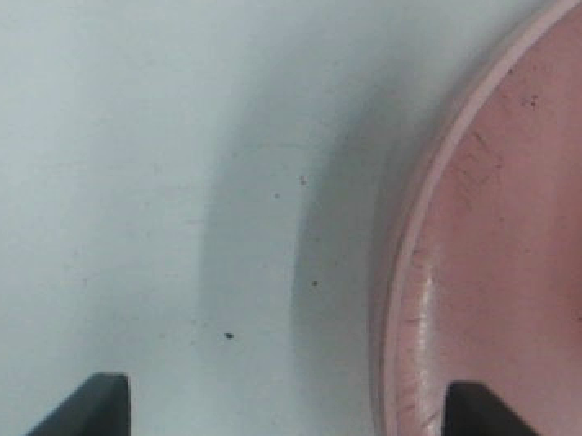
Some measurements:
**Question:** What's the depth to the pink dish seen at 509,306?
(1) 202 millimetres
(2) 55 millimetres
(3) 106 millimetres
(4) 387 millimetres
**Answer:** (1)

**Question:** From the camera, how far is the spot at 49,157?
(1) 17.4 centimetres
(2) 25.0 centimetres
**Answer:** (1)

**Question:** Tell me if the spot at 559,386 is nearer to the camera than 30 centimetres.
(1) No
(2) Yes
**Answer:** (2)

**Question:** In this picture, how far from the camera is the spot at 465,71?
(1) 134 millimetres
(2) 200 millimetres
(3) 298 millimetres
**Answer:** (2)

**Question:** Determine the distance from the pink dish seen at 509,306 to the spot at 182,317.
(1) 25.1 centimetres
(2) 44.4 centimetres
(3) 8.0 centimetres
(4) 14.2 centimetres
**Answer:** (3)

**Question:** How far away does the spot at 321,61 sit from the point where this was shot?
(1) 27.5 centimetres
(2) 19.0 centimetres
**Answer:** (2)

